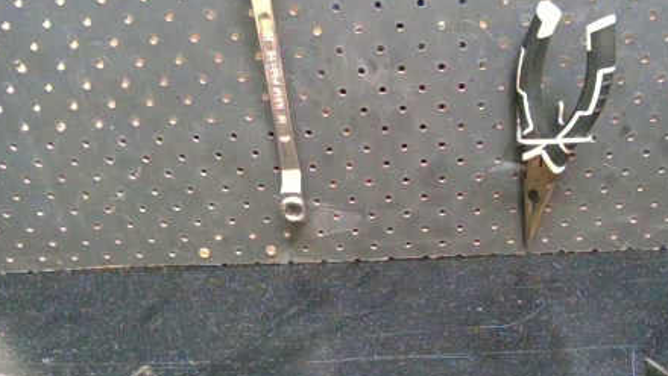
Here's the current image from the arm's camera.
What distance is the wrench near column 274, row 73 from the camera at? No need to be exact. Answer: 31 centimetres
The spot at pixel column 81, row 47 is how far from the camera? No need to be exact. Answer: 33 centimetres
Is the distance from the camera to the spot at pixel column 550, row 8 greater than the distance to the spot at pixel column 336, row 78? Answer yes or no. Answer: No
